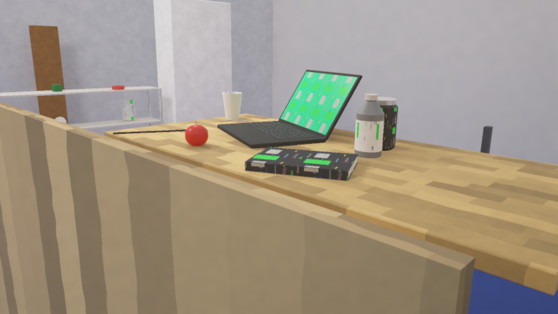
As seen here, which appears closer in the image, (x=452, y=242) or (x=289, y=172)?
(x=452, y=242)

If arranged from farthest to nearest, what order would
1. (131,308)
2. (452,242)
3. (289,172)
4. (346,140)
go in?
(346,140), (289,172), (452,242), (131,308)

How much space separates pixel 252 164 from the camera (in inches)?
35.77

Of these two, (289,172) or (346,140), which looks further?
(346,140)

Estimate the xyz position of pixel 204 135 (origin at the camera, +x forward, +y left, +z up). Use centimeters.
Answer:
(112.3, 19.5, 5.6)

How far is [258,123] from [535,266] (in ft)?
3.37

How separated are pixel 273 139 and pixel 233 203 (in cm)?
84.4

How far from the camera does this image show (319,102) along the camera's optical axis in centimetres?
131.7

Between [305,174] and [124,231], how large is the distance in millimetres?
446

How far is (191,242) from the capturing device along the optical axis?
1.315ft

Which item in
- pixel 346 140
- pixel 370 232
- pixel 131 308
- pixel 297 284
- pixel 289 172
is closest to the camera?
pixel 370 232

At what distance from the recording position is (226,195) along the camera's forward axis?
0.35 m

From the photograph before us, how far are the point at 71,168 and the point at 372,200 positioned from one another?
1.564 ft

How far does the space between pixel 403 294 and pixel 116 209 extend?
37.2cm

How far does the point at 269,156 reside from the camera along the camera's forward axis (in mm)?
961

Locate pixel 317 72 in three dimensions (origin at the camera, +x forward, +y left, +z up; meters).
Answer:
(1.417, -0.129, 0.279)

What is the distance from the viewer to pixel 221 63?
104.37 inches

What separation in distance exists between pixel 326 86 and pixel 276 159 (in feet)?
1.56

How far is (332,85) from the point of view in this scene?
1.30 m

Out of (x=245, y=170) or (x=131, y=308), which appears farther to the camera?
(x=245, y=170)

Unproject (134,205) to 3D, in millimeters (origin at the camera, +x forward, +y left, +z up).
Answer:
(471, 158, -53)

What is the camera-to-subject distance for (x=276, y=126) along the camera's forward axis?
1.38 meters

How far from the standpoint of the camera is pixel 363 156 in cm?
104.0
